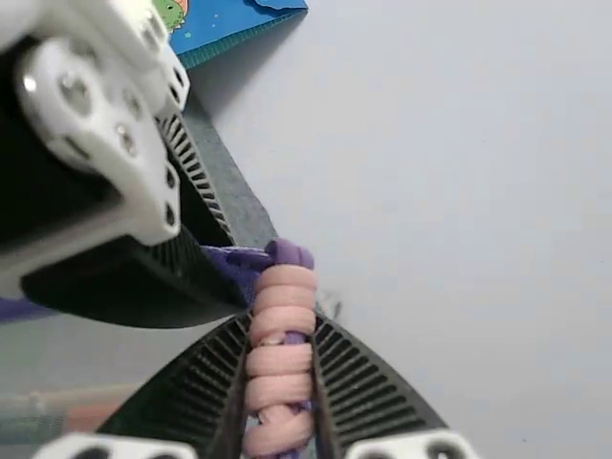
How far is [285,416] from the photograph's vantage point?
94mm

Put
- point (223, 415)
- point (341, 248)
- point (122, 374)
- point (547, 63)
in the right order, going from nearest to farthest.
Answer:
point (223, 415), point (122, 374), point (547, 63), point (341, 248)

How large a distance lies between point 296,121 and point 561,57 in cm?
31.3

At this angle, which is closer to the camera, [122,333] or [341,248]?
[122,333]

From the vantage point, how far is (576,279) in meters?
0.443

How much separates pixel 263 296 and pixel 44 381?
257 mm

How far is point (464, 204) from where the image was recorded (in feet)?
1.599

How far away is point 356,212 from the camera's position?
55.4 cm

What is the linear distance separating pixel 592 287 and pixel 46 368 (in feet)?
1.592

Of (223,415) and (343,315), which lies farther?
(343,315)

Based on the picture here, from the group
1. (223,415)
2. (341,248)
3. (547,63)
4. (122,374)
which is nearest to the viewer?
(223,415)

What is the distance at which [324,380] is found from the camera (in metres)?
0.093

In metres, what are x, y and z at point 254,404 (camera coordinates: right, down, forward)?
(-0.013, 0.038, 0.096)

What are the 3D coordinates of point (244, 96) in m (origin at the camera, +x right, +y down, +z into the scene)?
(-0.102, -0.194, 0.626)

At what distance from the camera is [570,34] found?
430 millimetres

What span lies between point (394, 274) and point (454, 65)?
0.825 feet

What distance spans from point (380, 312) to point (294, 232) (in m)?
0.160

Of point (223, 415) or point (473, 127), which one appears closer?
point (223, 415)

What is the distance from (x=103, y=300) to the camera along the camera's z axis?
0.304 feet

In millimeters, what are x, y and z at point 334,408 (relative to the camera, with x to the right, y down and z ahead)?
(4, 35, 85)

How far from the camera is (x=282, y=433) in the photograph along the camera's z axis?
9.1 centimetres

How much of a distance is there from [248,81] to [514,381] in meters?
0.514

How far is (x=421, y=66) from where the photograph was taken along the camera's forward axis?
500mm
